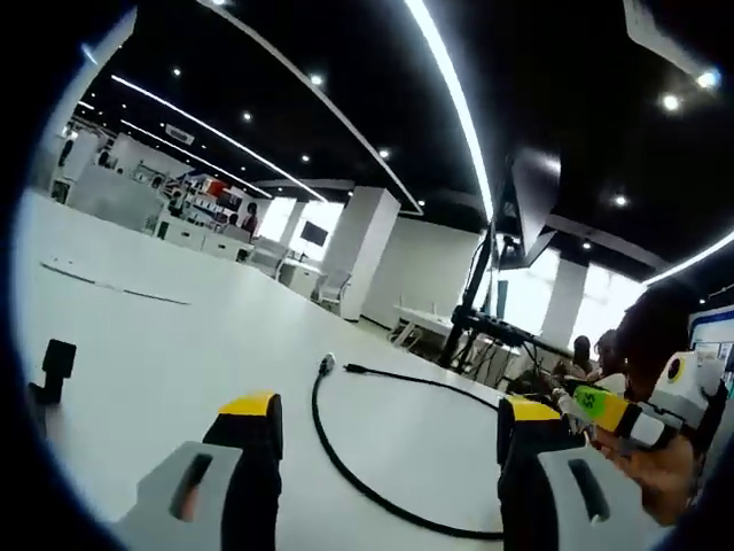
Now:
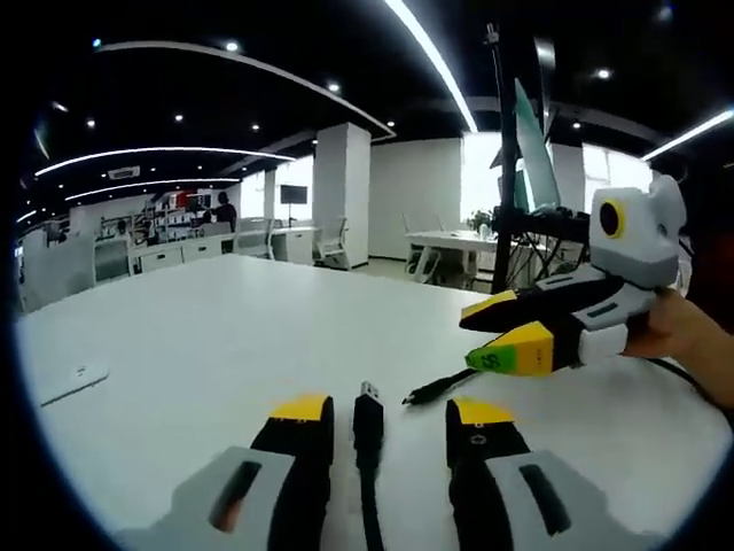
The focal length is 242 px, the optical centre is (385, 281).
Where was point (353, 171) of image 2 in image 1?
[374, 234]
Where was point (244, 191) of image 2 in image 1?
[272, 209]
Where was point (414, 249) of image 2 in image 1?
[401, 322]
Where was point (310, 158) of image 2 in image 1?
[340, 207]
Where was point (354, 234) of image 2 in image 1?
[354, 292]
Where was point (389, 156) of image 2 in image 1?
[410, 231]
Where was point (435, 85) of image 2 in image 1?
[469, 180]
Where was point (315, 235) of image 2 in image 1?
[320, 279]
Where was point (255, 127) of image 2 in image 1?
[304, 158]
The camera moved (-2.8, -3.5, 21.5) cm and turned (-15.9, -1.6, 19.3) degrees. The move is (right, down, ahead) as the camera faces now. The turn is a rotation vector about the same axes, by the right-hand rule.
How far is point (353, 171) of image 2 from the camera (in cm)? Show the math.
In image 1: (374, 234)
Lens distortion: too large to triangulate
Estimated depth ≈ 380.6 cm
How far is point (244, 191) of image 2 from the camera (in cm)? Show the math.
In image 1: (272, 209)
Lens distortion: too large to triangulate
Estimated depth ≈ 563.8 cm
